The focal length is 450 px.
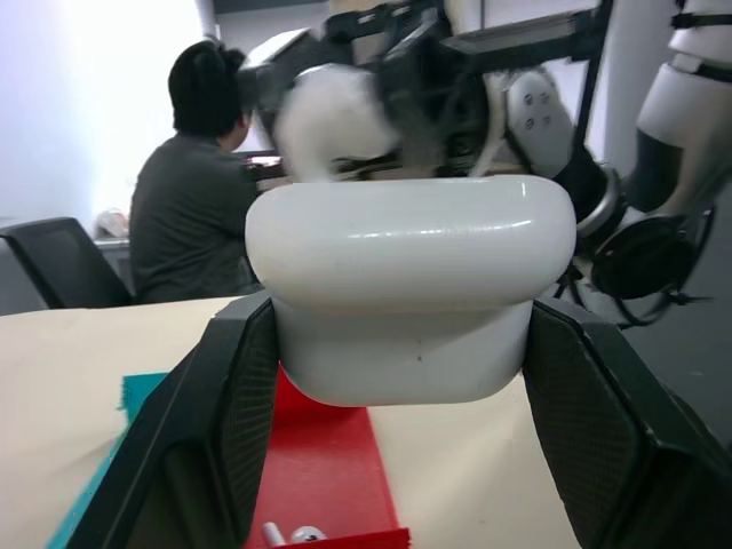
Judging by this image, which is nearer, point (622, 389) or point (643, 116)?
point (622, 389)

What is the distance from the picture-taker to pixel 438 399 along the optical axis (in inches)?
3.52

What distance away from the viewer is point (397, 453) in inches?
11.20

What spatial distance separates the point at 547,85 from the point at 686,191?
0.490ft

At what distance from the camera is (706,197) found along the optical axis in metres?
0.312

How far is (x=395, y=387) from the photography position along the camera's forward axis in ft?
0.289

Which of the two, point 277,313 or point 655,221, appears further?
point 655,221

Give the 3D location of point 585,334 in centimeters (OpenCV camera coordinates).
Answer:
(3.6, 0.9, 7.3)

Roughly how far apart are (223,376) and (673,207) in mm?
354

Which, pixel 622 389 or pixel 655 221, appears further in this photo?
pixel 655 221

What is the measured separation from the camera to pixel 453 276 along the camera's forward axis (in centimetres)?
7.2

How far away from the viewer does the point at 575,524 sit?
0.233 feet

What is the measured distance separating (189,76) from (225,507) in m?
1.054

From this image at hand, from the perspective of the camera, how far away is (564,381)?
76mm

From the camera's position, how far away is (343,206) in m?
0.076

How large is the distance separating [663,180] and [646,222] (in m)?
0.031

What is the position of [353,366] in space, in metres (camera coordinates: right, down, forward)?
(-0.002, 0.017, 0.088)
